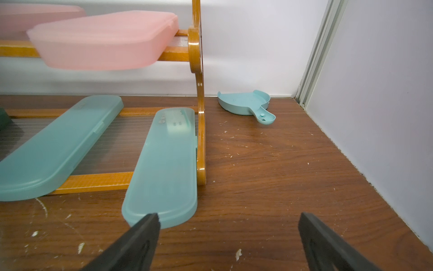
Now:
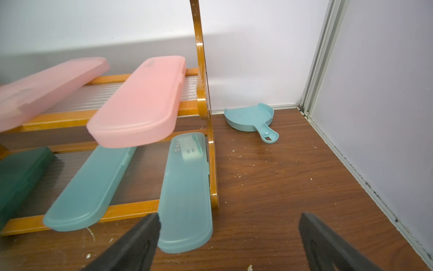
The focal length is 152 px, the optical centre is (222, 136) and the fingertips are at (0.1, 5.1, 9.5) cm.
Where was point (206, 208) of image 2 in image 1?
[191, 184]
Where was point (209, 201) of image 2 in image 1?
[195, 176]
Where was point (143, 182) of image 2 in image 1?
[117, 154]
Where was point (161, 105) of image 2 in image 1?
[141, 29]
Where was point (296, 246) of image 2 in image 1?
[292, 230]
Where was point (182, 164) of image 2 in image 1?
[166, 136]
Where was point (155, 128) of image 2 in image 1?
[127, 44]
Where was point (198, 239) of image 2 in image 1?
[176, 214]
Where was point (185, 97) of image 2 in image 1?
[174, 46]
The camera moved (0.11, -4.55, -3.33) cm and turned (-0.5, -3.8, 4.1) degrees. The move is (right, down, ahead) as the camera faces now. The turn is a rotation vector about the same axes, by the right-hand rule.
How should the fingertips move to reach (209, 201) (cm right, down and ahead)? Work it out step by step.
Match in image 1: (195, 176)
Lens distortion: small
Without the rotation = (195, 176) rotated by (0.5, 3.8, -4.1) degrees = (208, 176)
Parallax in y = 176 - 201 = -25 px
Pixels from centre = 176 - 136 = 40 px
Depth = (focal length · move down - pixels from centre · move ahead) / parallax = (152 · (-4.55) - 40 · (-3.33)) / (-25) = (-691.6 - (-133.2)) / (-25) = -558.4 / (-25) = 22.3 cm
Right of the camera ≈ -1.8 cm
Down from the camera ≈ 9.0 cm
From the fingertips = (right, down, depth) - fingertips = (-1.8, 9.0, 22.3) - (0.1, 5.1, 9.5) = (-1.9, 3.9, 12.8) cm
Between the fingers? no
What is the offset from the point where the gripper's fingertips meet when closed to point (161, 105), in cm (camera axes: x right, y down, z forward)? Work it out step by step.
Match in image 1: (141, 29)
Lens distortion: small
Without the rotation = (141, 29) rotated by (0.5, 3.8, -4.1) degrees = (146, 36)
Parallax in y = 36 - 105 = -69 px
Pixels from centre = 36 - 136 = -100 px
Depth = (focal length · move down - pixels from centre · move ahead) / parallax = (152 · (-4.55) - (-100) · (-3.33)) / (-69) = (-691.6 - 333) / (-69) = -1024.6 / (-69) = 14.8 cm
Right of the camera ≈ -5.9 cm
Down from the camera ≈ -2.8 cm
From the fingertips = (right, down, depth) - fingertips = (-5.9, -2.8, 14.8) - (0.1, 5.1, 9.5) = (-6.0, -7.9, 5.3) cm
Between the fingers? no
